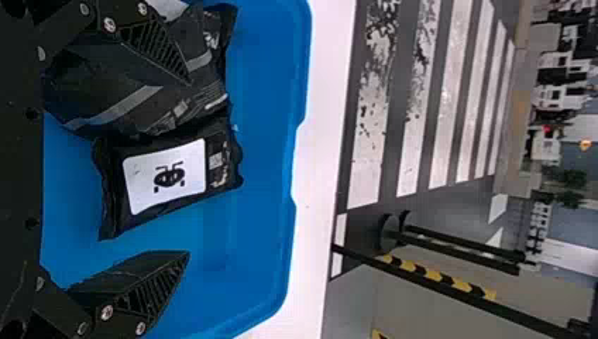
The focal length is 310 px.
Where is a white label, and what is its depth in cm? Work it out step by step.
Pixel: (141, 187)
Opposite edges: (126, 187), (204, 167)
Span in the image = √((204 − 126)² + (187 − 167)²) = 81 px
Actual span ≈ 6.2 cm
Depth = focal length × actual span / span in the image = 310 × 6.2 / 81 = 23.7 cm
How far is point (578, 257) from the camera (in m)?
9.26
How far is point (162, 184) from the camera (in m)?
0.24
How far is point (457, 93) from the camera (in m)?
3.29
